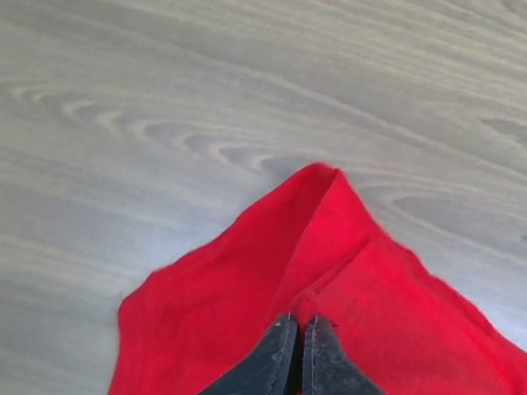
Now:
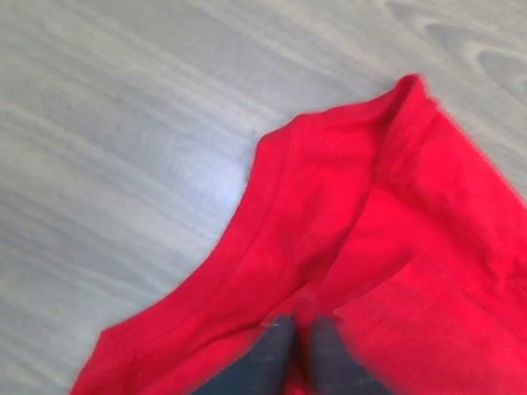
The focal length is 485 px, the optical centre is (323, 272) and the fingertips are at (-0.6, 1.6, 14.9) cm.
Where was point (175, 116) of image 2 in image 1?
[45, 297]
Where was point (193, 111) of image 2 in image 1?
[60, 289]
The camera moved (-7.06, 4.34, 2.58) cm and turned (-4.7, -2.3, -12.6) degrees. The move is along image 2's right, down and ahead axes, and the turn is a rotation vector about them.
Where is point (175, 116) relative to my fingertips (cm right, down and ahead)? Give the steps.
Same point in image 1: (45, 297)
Lens distortion: small
With the camera's turn undone = (45, 297) rotated by (4.7, 2.3, 12.6) degrees = (75, 199)
Shift in x = 75 − 175 = -100 px
Pixels from centre = 75 − 323 = -248 px
Depth = (focal length × move right − pixels from centre × move ahead) ÷ shift = (485 × (-7.06) − (-248) × 2.58) ÷ (-100) = (-3424.1 − (-639.84)) ÷ (-100) = -2784.26 ÷ (-100) = 27.8 cm
Right of the camera = (x − centre x) × depth ÷ focal length = (175 − 323) × 27.8 ÷ 485 = -8.5 cm
Down from the camera = (y − centre y) × depth ÷ focal length = (116 − 272) × 27.8 ÷ 485 = -8.9 cm
From the fingertips = (right, down, depth) − fingertips = (-8.5, -8.9, 27.8) − (-0.6, 1.6, 14.9) = (-7.9, -10.5, 12.9) cm
Between the fingers? no
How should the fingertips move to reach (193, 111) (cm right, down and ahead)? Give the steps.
Same point in image 1: (60, 289)
Lens distortion: small
With the camera's turn undone = (60, 289) rotated by (4.7, 2.3, 12.6) degrees = (90, 195)
Shift in x = 90 − 193 = -103 px
Pixels from centre = 90 − 323 = -233 px
Depth = (focal length × move right − pixels from centre × move ahead) ÷ shift = (485 × (-7.06) − (-233) × 2.58) ÷ (-103) = (-3424.1 − (-601.14)) ÷ (-103) = -2822.96 ÷ (-103) = 27.4 cm
Right of the camera = (x − centre x) × depth ÷ focal length = (193 − 323) × 27.4 ÷ 485 = -7.3 cm
Down from the camera = (y − centre y) × depth ÷ focal length = (111 − 272) × 27.4 ÷ 485 = -9.1 cm
From the fingertips = (right, down, depth) − fingertips = (-7.3, -9.1, 27.4) − (-0.6, 1.6, 14.9) = (-6.7, -10.7, 12.5) cm
Between the fingers? no
